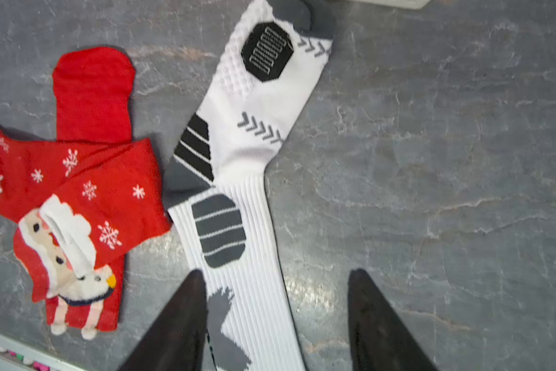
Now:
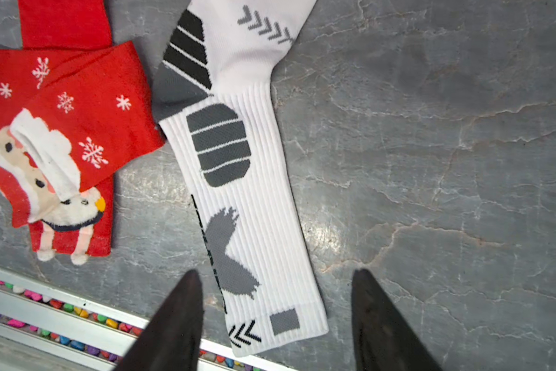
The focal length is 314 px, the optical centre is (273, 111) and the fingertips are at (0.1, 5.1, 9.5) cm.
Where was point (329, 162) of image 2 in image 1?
[314, 247]
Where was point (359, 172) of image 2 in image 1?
[341, 256]
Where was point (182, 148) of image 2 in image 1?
[186, 233]
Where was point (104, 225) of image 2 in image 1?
[113, 301]
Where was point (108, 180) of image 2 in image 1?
[119, 259]
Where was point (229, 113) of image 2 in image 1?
[228, 202]
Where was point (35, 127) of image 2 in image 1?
[61, 211]
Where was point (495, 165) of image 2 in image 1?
[460, 253]
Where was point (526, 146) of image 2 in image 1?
[486, 236]
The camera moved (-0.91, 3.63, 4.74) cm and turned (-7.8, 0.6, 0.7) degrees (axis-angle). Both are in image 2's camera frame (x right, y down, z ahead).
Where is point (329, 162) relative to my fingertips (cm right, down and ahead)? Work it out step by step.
Match in image 1: (314, 247)
Lens distortion: small, but non-square pixels can throw off triangulation
Depth ≈ 25.0 cm
Right of the camera ≈ 4.4 cm
Down from the camera ≈ 3.8 cm
From the fingertips = (right, down, depth) - fingertips = (4.4, 3.8, 25.0) - (0.1, 5.1, 9.5) = (4.3, -1.3, 15.5) cm
Between the fingers? no
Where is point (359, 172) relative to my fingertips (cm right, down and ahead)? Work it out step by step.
Match in image 1: (341, 256)
Lens distortion: small, but non-square pixels can throw off triangulation
Depth ≈ 24.8 cm
Right of the camera ≈ 6.7 cm
Down from the camera ≈ 4.5 cm
From the fingertips = (right, down, depth) - fingertips = (6.7, 4.5, 24.8) - (0.1, 5.1, 9.5) = (6.6, -0.6, 15.3) cm
Between the fingers? no
